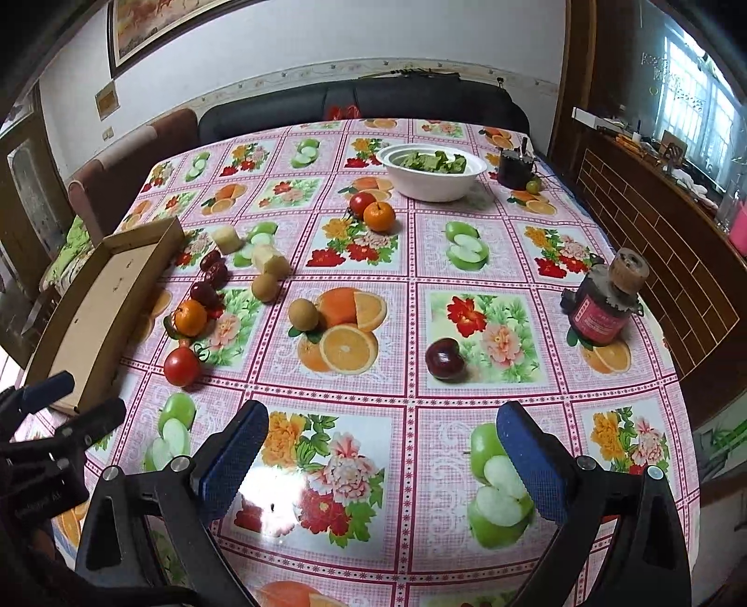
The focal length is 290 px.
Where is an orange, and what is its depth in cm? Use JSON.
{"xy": [348, 350], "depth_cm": 22.4}
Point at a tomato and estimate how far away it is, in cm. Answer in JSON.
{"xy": [182, 370], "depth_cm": 18.9}
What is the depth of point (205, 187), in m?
0.42
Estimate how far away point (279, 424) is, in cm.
18.4
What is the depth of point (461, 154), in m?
0.36
